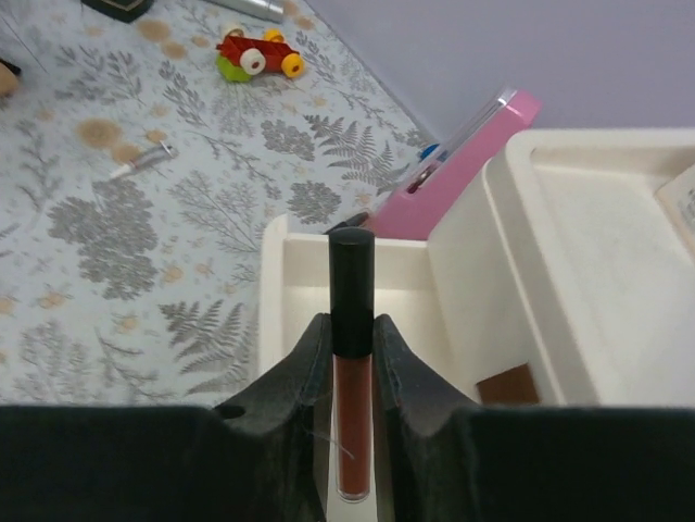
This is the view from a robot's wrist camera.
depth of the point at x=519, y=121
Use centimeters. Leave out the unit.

37.5

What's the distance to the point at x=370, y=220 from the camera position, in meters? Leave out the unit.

0.522

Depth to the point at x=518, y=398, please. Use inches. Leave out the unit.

9.2

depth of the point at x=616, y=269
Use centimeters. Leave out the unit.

25.1

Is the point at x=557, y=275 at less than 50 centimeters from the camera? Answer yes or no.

yes

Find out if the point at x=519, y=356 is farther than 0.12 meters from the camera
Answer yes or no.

yes

